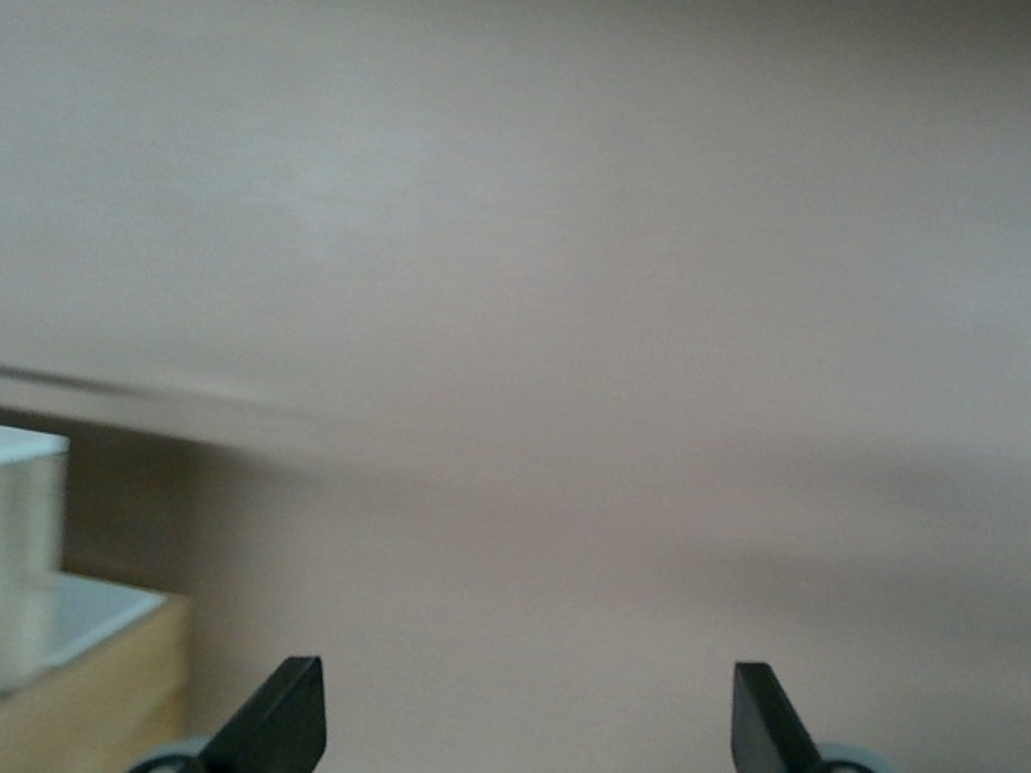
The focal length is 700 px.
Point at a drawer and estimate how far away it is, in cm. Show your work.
Pixel: (27, 546)
Opposite edges: (34, 431), (34, 678)
Size in the image = 678 − 431 = 247 px
Physical size ≈ 15.2 cm
Distance from the camera = focal length × physical size / size in the image = 700 × 15.2 / 247 = 43.1 cm
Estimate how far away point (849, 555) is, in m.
0.482
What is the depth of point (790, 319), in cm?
45.7
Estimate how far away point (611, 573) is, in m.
0.498
